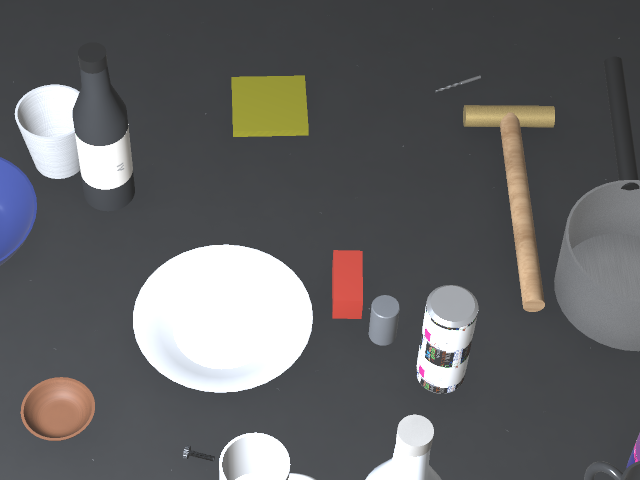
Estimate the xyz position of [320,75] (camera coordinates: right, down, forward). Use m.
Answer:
(0.001, -0.209, 1.860)

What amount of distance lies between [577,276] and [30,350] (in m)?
0.598

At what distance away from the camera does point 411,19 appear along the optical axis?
1.928 meters

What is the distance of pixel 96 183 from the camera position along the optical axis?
5.497 feet

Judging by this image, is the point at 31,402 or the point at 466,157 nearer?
the point at 31,402

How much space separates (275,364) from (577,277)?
339mm

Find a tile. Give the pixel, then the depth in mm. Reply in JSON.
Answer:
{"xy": [269, 106], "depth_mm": 1811}

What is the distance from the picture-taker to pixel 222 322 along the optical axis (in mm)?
1618

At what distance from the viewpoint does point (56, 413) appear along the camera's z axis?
1.540 m

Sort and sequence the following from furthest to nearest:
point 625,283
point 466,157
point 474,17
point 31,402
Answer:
point 474,17
point 466,157
point 625,283
point 31,402

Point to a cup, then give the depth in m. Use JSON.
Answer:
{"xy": [50, 120], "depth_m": 1.749}

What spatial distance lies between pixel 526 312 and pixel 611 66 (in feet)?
1.027

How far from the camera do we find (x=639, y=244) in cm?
170.5

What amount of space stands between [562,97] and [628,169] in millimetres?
227

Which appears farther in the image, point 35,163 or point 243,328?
point 35,163

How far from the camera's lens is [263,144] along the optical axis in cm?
178.5

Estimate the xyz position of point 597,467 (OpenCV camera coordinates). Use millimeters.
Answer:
(271, 222, 1428)

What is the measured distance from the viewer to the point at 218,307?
1.630 m

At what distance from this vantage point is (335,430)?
1.544m
